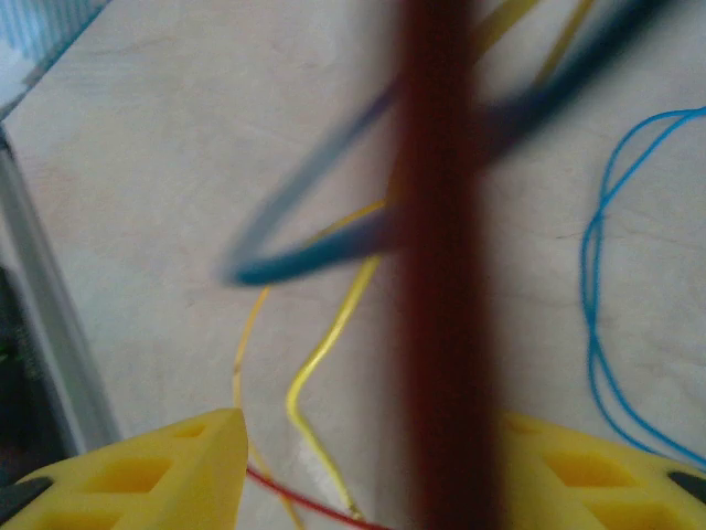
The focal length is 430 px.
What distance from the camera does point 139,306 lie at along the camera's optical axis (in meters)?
0.25

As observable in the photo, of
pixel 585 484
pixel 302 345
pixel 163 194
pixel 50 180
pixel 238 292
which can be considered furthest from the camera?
pixel 50 180

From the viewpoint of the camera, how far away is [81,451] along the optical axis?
233mm

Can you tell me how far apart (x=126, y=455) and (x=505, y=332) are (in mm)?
136

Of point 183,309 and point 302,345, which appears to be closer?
point 302,345

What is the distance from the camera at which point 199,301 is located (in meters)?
0.23

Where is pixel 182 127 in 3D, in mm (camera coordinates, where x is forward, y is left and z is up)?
(294, 112, 95)

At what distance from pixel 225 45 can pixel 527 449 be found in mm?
322

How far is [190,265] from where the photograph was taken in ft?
0.81

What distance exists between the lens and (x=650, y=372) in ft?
0.47

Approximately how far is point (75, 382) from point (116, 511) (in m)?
0.24

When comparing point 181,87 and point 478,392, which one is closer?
point 478,392

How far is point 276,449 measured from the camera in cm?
18.8

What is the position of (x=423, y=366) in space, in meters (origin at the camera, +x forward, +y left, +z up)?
(0.175, -0.030, -0.040)

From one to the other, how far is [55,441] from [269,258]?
6.32 inches

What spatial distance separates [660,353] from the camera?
14.4 centimetres

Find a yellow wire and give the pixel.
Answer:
[331, 342]

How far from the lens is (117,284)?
10.52 inches

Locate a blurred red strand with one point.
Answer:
[441,276]
